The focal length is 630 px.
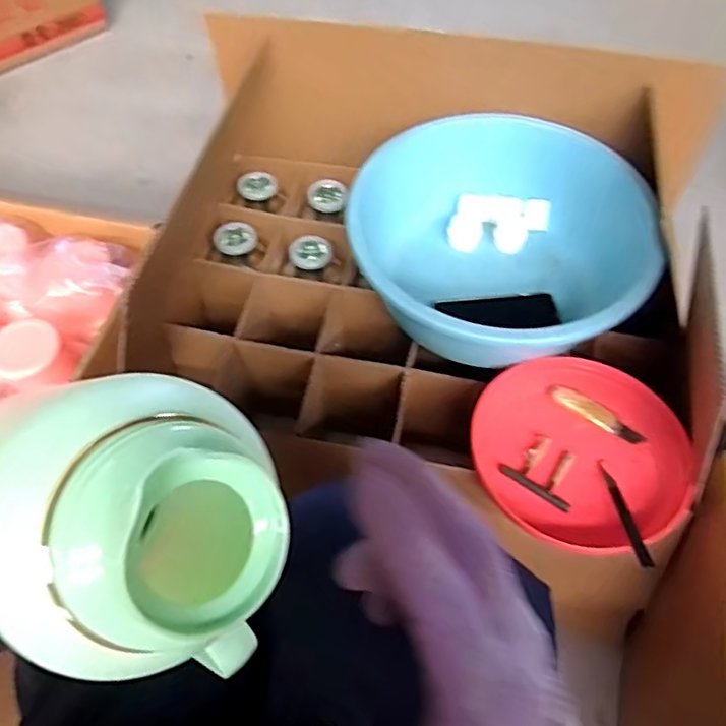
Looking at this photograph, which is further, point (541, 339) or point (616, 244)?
point (616, 244)

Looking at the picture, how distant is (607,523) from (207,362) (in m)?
0.546

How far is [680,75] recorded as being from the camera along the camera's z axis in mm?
753

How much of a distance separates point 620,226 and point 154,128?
106.8cm

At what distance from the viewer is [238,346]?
0.798m

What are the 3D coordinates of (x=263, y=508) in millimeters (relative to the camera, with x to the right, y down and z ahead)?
(-38, 55, 238)

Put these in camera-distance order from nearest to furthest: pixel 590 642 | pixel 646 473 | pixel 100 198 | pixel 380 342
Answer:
1. pixel 646 473
2. pixel 590 642
3. pixel 380 342
4. pixel 100 198

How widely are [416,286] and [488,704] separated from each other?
2.249 feet

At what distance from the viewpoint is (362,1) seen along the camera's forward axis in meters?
1.868

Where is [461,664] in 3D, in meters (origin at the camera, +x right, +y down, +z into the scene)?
(0.032, 0.097, 0.201)

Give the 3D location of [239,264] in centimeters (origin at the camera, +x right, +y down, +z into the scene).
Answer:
(-18.1, -14.4, 91.9)

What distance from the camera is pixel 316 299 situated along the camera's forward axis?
2.878 feet

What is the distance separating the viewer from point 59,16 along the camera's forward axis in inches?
56.35

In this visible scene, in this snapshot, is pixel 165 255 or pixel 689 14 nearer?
pixel 165 255

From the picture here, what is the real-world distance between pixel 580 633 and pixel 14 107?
4.830 ft

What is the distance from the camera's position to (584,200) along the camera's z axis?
0.848m

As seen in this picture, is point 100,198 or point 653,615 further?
point 100,198

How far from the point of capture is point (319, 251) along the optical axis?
2.912 feet

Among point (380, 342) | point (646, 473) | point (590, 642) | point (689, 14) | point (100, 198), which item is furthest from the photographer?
point (689, 14)

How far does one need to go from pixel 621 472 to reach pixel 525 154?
17.43 inches

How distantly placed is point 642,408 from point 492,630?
1.913 feet

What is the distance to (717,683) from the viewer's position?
0.559 m

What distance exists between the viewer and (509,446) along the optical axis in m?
0.724
